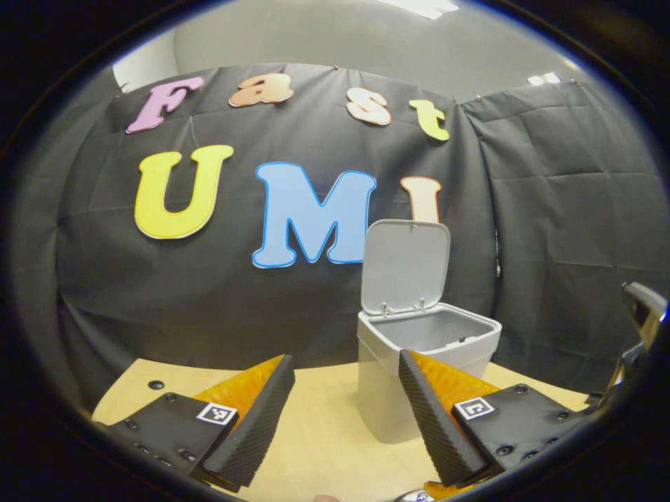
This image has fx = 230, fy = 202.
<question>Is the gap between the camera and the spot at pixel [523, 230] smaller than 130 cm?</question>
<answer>yes</answer>
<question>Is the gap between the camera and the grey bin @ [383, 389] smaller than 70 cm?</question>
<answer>yes</answer>
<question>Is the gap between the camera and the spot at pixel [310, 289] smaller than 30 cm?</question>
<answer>no</answer>
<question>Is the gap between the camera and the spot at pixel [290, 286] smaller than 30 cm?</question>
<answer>no</answer>
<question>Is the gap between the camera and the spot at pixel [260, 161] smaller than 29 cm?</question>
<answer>no</answer>
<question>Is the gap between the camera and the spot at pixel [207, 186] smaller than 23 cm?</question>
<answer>no</answer>
